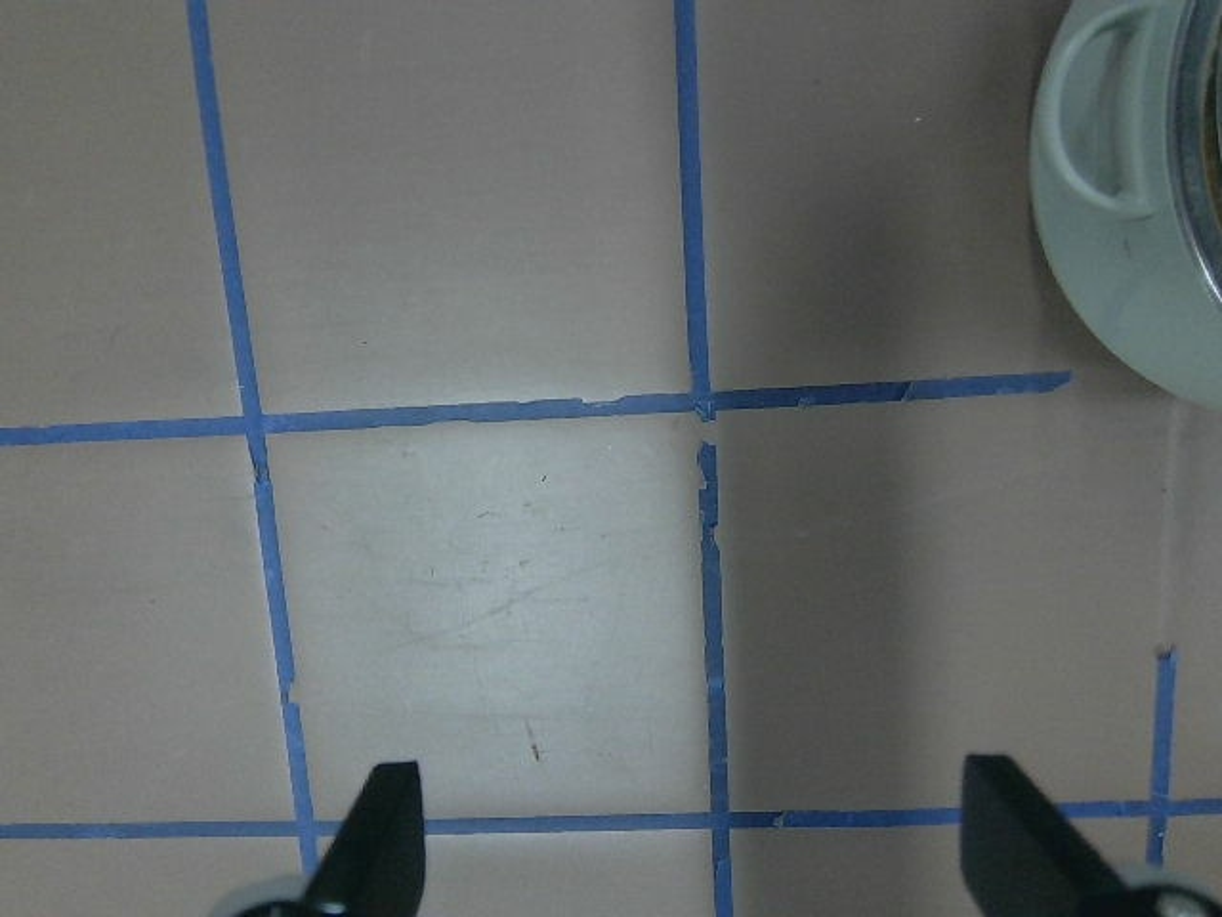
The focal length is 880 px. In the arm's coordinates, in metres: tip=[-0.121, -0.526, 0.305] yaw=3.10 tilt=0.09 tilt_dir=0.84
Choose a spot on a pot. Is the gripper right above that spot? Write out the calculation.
Pot: pixel (1127, 195)
Spot straight below the gripper: (674, 466)
Gap right in the picture ≈ 0.162 m
Gap up in the picture ≈ 0.122 m
Picture right, in the arm's axes = (cos(yaw), sin(yaw)) = (cos(3.10), sin(3.10)) = (-0.999, 0.042)
Picture up, in the arm's axes = (-sin(yaw), cos(yaw)) = (-0.042, -0.999)
Move = gap right × picture right + gap up × picture up = 0.162 × (-0.999, 0.042) + 0.122 × (-0.042, -0.999) = (-0.167, -0.115) m
Target = tip + move = (-0.121, -0.526) + (-0.167, -0.115) = (-0.288, -0.641) m
Distance to move = √((-0.167)² + (-0.115)²) = 0.203 m
Lined up (within 0.02 m)? 0.203 ≥ 0.02, so no
